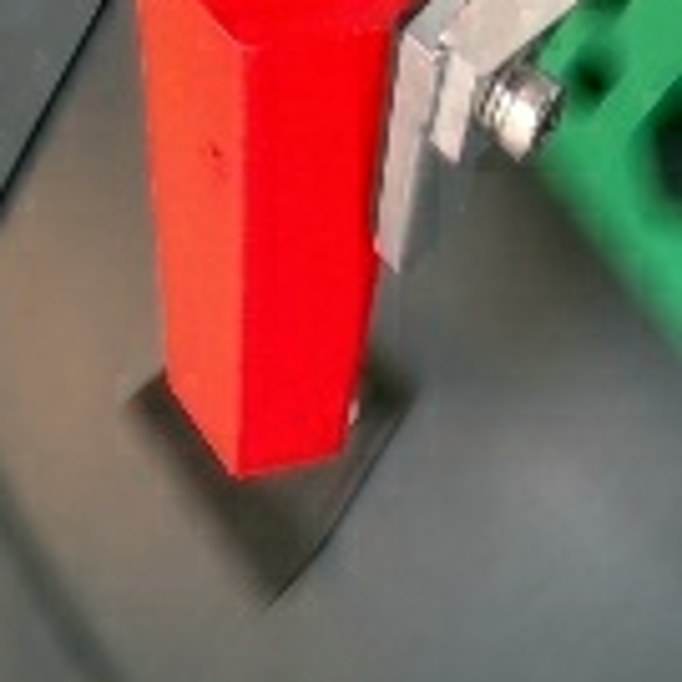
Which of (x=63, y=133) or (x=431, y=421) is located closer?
(x=431, y=421)

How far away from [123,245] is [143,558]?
5.79 inches

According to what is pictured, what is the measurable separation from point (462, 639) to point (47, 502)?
27.0 cm

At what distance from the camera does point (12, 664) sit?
1.545 ft

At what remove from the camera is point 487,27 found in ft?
0.34

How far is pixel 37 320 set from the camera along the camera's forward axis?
1.693 feet

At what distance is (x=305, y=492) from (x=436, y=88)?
1.127 feet

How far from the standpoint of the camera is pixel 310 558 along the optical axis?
42.7 centimetres

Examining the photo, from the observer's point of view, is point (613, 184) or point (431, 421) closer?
point (613, 184)

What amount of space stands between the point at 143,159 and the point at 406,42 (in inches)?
16.30

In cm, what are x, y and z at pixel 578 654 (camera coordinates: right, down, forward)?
(11.1, 11.0, 39.3)

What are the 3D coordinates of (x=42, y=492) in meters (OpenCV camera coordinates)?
(-0.196, 0.075, 0.508)

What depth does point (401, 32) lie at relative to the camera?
106mm

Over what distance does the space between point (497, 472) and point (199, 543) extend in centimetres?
17.5

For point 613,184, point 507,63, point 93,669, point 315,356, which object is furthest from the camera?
point 93,669

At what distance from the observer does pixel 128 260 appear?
49.2cm

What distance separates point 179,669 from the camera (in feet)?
1.53

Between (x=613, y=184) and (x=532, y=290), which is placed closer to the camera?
(x=613, y=184)

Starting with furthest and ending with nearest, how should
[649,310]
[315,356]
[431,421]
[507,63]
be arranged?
[431,421], [649,310], [315,356], [507,63]

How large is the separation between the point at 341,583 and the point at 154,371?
149 millimetres

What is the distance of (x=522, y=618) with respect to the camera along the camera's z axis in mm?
402

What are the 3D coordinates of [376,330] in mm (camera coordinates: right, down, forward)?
(18, -5, 434)

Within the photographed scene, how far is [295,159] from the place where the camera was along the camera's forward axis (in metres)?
0.12
